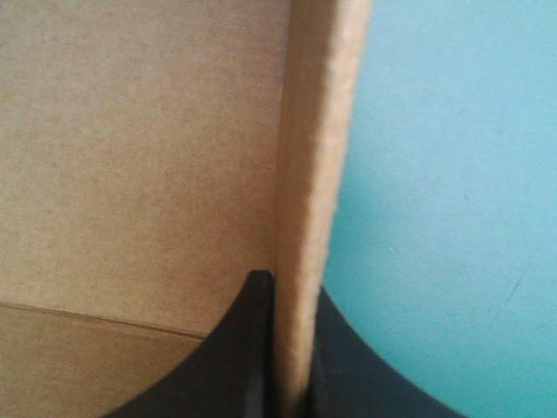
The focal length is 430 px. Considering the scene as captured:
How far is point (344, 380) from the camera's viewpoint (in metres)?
0.07

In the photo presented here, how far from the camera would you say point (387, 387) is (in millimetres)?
68

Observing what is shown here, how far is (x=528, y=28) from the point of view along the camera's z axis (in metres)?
0.22

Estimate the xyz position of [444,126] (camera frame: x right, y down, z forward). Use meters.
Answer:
(0.089, -0.033, 0.232)

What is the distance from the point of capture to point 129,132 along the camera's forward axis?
0.598ft

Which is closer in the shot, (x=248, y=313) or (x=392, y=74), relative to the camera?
(x=248, y=313)

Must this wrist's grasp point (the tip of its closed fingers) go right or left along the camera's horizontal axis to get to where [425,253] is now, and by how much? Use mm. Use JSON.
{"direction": "right", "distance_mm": 80}

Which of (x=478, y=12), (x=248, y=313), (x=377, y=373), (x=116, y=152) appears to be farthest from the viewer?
(x=478, y=12)

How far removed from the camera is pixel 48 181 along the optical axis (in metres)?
0.19

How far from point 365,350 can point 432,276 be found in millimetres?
174

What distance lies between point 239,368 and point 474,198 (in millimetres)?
198

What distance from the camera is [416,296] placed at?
0.24 metres

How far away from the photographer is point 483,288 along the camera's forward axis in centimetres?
23.7

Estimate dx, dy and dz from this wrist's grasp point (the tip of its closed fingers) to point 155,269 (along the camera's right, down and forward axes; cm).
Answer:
(-5.5, 0.3, 6.8)

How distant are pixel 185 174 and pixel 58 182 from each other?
54 mm

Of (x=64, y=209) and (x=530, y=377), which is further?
(x=530, y=377)

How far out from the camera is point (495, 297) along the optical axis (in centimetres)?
23.7

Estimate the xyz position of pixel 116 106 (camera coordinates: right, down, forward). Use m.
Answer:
(-0.067, -0.034, 0.181)

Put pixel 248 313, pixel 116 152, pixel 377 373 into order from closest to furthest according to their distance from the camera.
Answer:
pixel 377 373 → pixel 248 313 → pixel 116 152

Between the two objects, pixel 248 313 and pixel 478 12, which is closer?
pixel 248 313

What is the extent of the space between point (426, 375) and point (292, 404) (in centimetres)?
18.3

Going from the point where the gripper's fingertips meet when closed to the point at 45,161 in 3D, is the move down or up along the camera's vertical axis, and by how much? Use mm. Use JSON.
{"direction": "up", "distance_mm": 44}

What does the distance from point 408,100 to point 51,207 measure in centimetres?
18.3

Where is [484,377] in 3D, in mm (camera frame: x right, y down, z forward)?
(115, 105, 242)

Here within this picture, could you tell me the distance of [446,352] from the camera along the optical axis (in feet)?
0.80

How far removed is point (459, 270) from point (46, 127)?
217 millimetres

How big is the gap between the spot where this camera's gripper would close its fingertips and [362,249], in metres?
0.13
